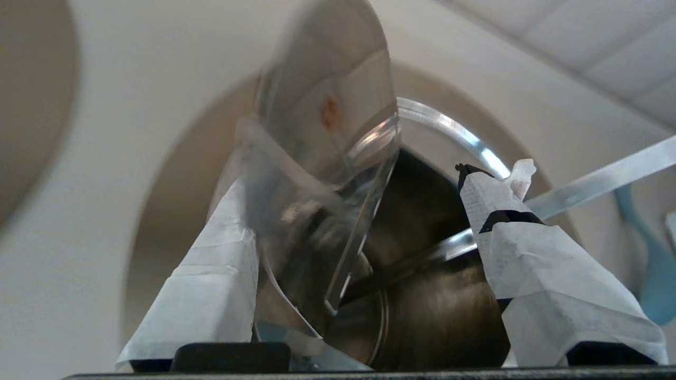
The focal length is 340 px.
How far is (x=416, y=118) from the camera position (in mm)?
256

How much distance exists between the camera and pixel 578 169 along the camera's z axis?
325 millimetres

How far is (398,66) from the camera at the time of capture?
0.271 m

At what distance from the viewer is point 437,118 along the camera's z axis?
0.261 meters

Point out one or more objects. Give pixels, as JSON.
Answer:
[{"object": "slanted flat utensil handle", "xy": [597, 182]}, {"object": "stainless lid", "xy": [327, 105]}]

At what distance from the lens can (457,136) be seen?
0.264 m

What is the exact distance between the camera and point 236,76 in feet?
0.679

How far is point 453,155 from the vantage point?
264 millimetres
